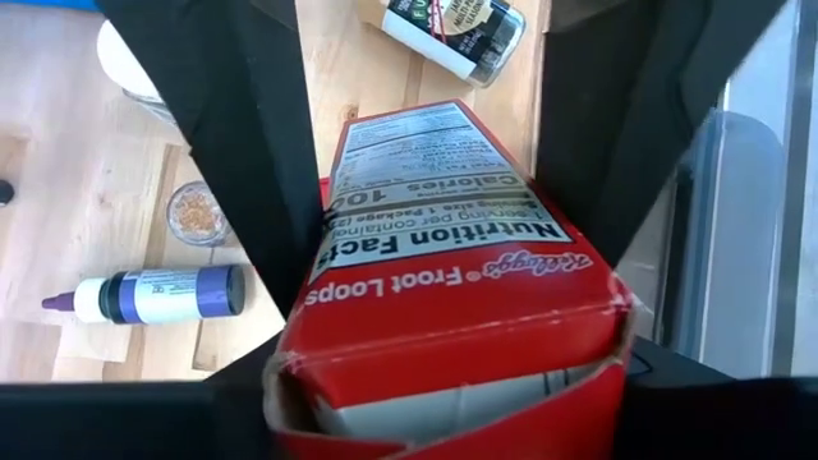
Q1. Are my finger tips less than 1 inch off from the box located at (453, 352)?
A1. no

